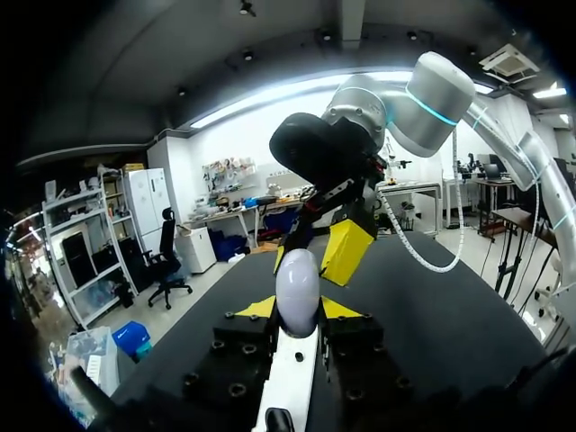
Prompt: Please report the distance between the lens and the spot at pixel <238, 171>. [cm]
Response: Relative to the camera, the spot at pixel <238, 171> sits at a depth of 315.3 cm.

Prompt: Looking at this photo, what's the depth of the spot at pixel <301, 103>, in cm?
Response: The spot at pixel <301, 103> appears at a camera distance of 273.9 cm.

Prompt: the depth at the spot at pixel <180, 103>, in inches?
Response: The spot at pixel <180, 103> is at a depth of 100.7 in.

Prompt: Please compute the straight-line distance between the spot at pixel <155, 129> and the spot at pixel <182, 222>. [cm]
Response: The segment joining the spot at pixel <155, 129> and the spot at pixel <182, 222> has a length of 209.7 cm.

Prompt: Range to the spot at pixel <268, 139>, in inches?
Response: From the lens, the spot at pixel <268, 139> is about 117.0 in away.

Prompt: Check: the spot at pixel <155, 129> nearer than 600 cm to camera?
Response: yep

